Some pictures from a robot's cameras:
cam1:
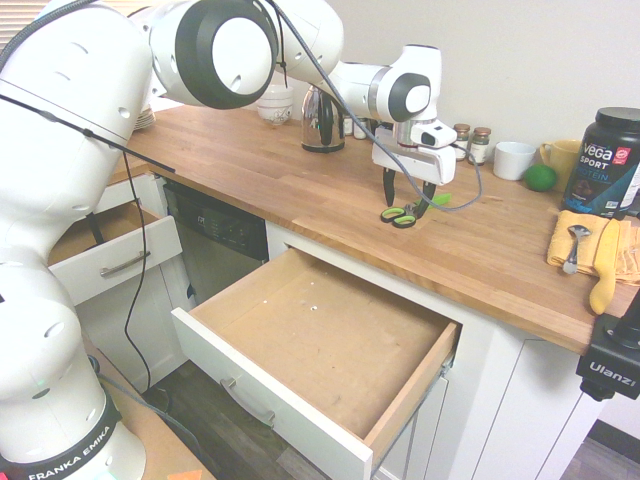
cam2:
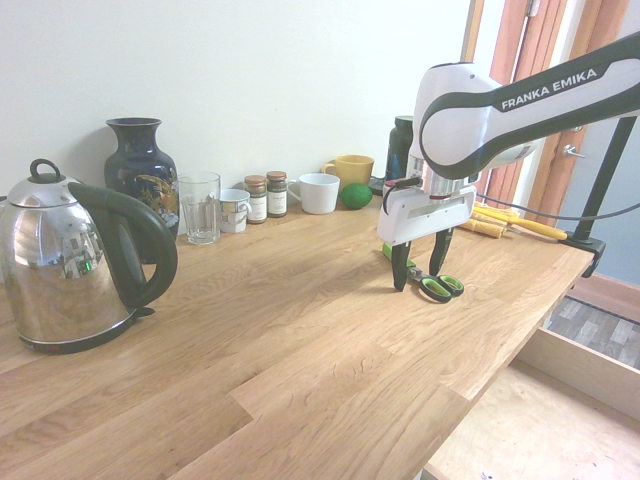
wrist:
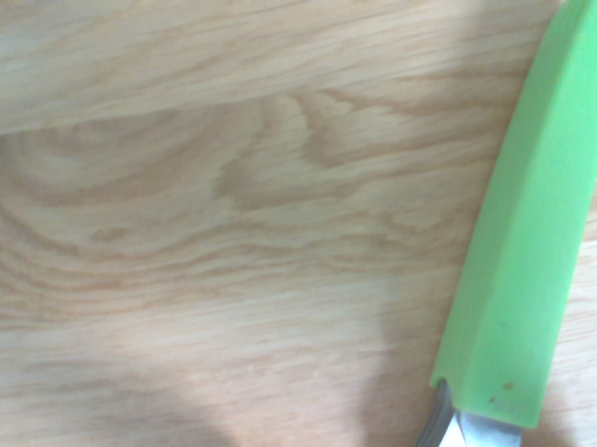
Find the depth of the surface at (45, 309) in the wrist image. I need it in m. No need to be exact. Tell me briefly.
Somewhere near 0.16 meters.
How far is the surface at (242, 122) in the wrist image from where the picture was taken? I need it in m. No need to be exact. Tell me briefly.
Its depth is about 0.16 meters.
